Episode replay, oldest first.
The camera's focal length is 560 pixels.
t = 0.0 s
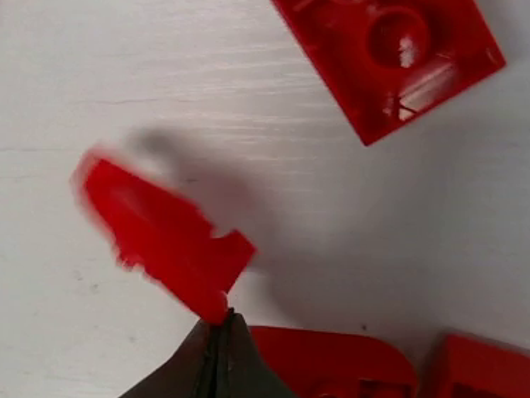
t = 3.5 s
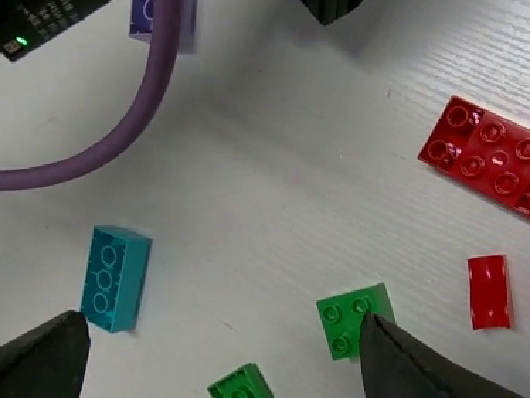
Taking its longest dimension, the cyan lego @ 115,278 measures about 6.8 centimeters.
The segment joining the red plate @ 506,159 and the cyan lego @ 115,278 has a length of 23.7 centimeters.
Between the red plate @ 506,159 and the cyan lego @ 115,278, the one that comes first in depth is the red plate.
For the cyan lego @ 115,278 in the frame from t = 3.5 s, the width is 3.9 centimeters.
